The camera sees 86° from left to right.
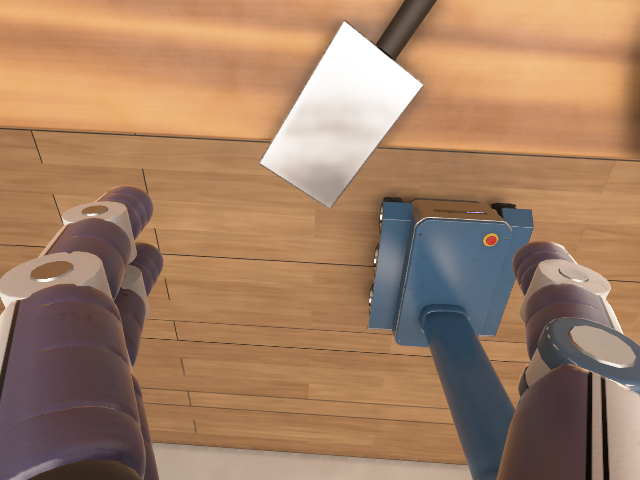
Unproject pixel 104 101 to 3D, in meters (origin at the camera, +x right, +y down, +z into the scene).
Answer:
(-0.157, -0.101, 0.249)

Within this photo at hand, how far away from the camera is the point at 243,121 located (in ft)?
0.823

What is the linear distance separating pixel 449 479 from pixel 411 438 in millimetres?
351

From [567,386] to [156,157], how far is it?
1.484m

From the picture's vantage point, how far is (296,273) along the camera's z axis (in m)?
1.554

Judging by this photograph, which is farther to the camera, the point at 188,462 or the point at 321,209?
the point at 188,462

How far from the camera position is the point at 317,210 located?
1405mm

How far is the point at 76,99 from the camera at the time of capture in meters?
0.249

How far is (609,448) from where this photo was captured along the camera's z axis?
0.052 meters

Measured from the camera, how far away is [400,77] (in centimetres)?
22.2

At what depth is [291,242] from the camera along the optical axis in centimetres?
148.1

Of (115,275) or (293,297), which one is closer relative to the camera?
(115,275)

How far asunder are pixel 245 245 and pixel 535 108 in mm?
1353

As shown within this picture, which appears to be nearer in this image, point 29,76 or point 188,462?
point 29,76

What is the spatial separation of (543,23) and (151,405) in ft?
7.972

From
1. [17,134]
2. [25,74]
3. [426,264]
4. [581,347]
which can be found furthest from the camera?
[17,134]

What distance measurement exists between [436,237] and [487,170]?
1.268 feet

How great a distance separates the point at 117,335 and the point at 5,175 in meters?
1.852

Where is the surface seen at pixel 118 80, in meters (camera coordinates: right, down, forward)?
(-0.143, -0.113, 0.242)

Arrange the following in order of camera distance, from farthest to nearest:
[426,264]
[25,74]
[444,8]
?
[426,264], [25,74], [444,8]

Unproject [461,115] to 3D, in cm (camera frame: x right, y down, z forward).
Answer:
(10.0, -8.8, 24.2)

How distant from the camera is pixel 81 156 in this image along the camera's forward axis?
1.346 metres

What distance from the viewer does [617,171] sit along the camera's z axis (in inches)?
50.22
